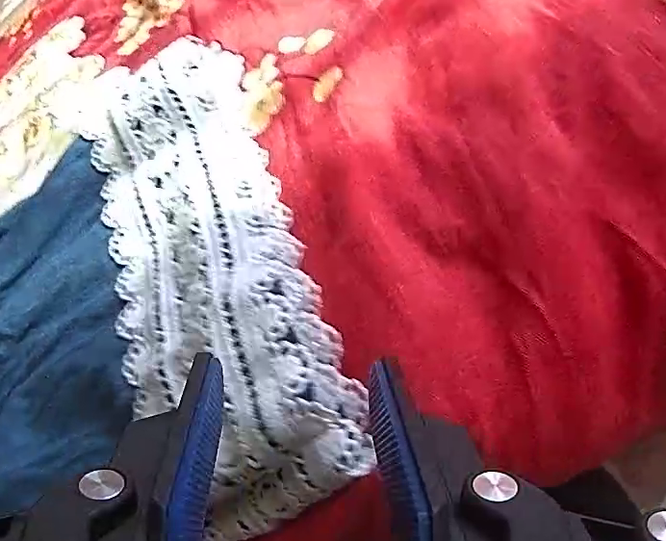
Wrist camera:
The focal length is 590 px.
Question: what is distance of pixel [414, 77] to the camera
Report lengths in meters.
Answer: 0.215

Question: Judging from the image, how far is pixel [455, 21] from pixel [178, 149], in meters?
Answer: 0.131

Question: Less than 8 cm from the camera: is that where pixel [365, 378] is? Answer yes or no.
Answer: No.

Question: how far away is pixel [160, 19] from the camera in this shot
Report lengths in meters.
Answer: 0.383

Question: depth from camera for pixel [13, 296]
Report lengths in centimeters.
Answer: 26.5

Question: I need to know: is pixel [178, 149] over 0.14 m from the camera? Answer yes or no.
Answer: Yes.

